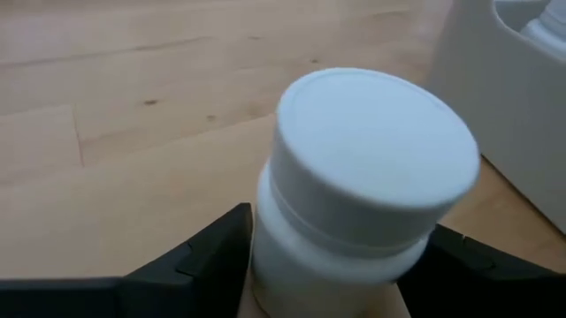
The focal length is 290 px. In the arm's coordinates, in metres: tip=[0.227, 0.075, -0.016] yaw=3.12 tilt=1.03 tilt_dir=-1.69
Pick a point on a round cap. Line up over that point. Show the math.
Round cap: pixel (376, 146)
Where the gripper would land: (311, 211)
Gap right in the picture ≈ -0.001 m
Gap up in the picture ≈ -0.016 m, ignoring height (the point only appears above the landing spot because of the viewpoint)
Picture right, in the arm's axes = (cos(yaw), sin(yaw)) = (cos(3.12), sin(3.12)) = (-1.000, 0.022)
Picture up, in the arm's axes = (-sin(yaw), cos(yaw)) = (-0.022, -1.000)
Move = gap right × picture right + gap up × picture up = -0.001 × (-1.000, 0.022) + (-0.016) × (-0.022, -1.000) = (0.001, 0.016) m
Target = tip + move = (0.227, 0.075) + (0.001, 0.016) = (0.228, 0.091) m
Length of the move = √(0.001² + 0.016²) = 0.016 m
Lined up already (within 0.02 m)? 0.016 < 0.02, so yes
